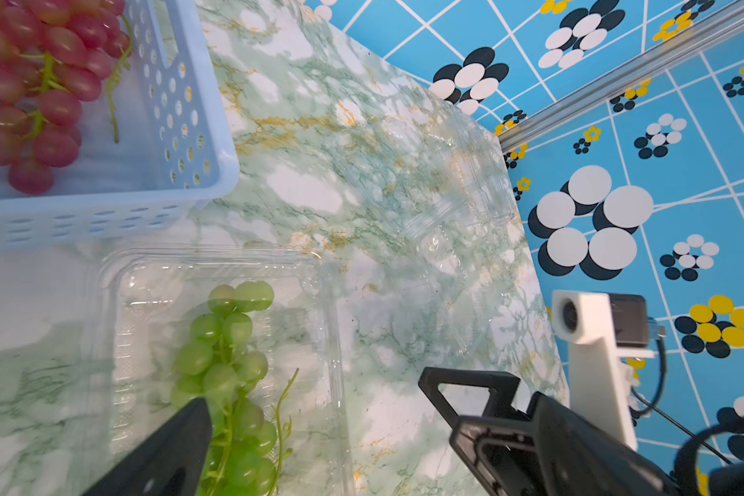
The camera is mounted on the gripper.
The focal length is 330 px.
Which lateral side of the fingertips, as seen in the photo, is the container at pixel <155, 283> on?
left
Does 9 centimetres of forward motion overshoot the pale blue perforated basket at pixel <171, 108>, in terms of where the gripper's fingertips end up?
No.
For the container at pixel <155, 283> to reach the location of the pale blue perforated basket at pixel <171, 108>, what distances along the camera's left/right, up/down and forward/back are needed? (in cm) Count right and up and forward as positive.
(1.3, 10.6, -0.5)
